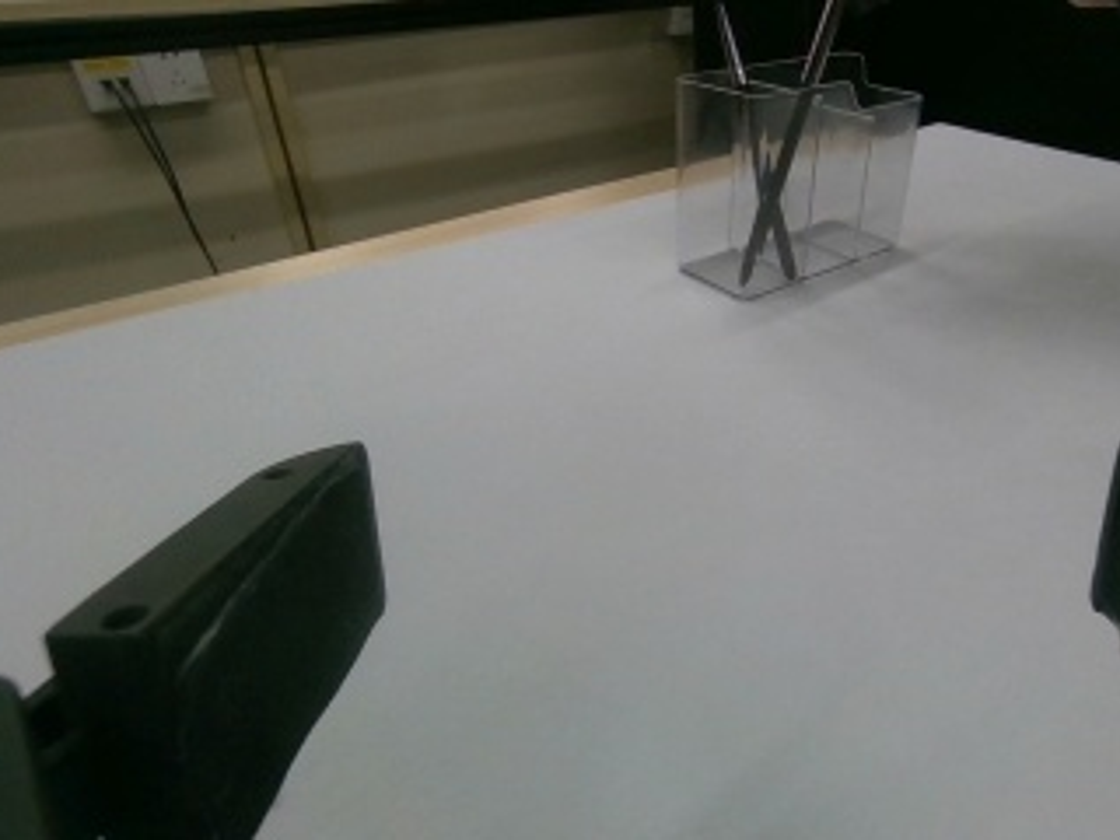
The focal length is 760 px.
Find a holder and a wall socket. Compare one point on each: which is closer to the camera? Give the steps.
Holder: pixel (834, 131), depth: about 37.1 cm
Wall socket: pixel (162, 78), depth: about 118.1 cm
Depths: 37.1 < 118.1
Answer: holder
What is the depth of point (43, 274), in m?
1.194
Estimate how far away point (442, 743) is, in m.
0.186
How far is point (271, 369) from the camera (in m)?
0.338
